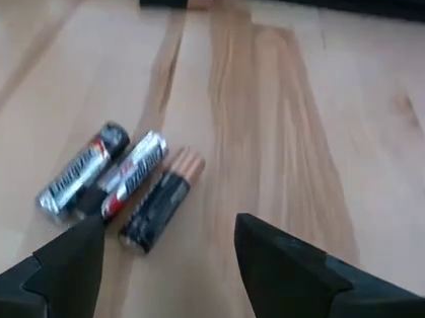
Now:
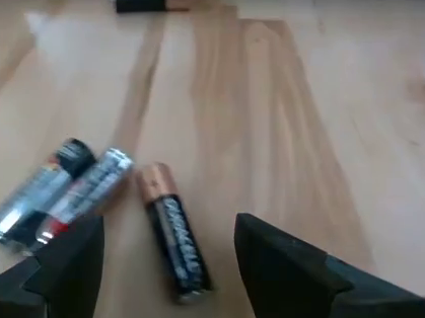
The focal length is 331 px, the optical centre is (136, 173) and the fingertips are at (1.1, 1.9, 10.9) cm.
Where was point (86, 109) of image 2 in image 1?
[114, 98]
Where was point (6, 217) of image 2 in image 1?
[59, 189]
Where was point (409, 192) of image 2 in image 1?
[390, 192]
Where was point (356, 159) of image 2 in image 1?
[348, 159]
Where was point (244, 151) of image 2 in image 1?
[254, 145]
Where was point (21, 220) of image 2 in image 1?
[74, 194]
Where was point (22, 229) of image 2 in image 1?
[74, 201]
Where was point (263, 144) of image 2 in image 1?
[270, 139]
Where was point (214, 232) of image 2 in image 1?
[225, 216]
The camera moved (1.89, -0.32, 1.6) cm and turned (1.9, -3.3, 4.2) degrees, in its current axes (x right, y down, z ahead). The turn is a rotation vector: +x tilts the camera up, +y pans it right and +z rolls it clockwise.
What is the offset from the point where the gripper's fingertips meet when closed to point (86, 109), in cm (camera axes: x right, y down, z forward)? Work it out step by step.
Match in image 1: (114, 98)
Lens distortion: small
With the camera's turn undone = (114, 98) rotated by (-1.9, 3.3, -4.2) degrees = (128, 111)
Parallax in x = 128 − 86 = 42 px
Pixels from centre = 128 − 136 = -8 px
Depth = (focal length × move right − pixels from centre × move ahead) ÷ parallax = (331 × 1.89 − (-8) × 1.6) ÷ 42 = (625.59 − (-12.8)) ÷ 42 = 638.39 ÷ 42 = 15.2 cm
Right of the camera = (x − centre x) × depth ÷ focal length = (86 − 136) × 15.2 ÷ 331 = -2.3 cm
Down from the camera = (y − centre y) × depth ÷ focal length = (109 − 173) × 15.2 ÷ 331 = -2.9 cm
From the fingertips = (right, down, depth) − fingertips = (-2.3, -2.9, 15.2) − (1.1, 1.9, 10.9) = (-3.4, -4.8, 4.3) cm
Is that point where the fingertips would close? no
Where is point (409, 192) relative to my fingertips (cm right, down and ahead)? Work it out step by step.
Match in image 1: (390, 192)
Lens distortion: small
With the camera's turn undone = (390, 192) rotated by (-1.9, 3.3, -4.2) degrees = (423, 184)
Parallax in x = 423 − 409 = 14 px
Pixels from centre = 423 − 136 = 287 px
Depth = (focal length × move right − pixels from centre × move ahead) ÷ parallax = (331 × 1.89 − 287 × 1.6) ÷ 14 = (625.59 − 459.2) ÷ 14 = 166.39 ÷ 14 = 11.9 cm
Right of the camera = (x − centre x) × depth ÷ focal length = (409 − 136) × 11.9 ÷ 331 = 9.8 cm
Down from the camera = (y − centre y) × depth ÷ focal length = (192 − 173) × 11.9 ÷ 331 = 0.7 cm
From the fingertips = (right, down, depth) − fingertips = (9.8, 0.7, 11.9) − (1.1, 1.9, 10.9) = (8.7, -1.2, 1.0) cm
Is that point where the fingertips would close? no
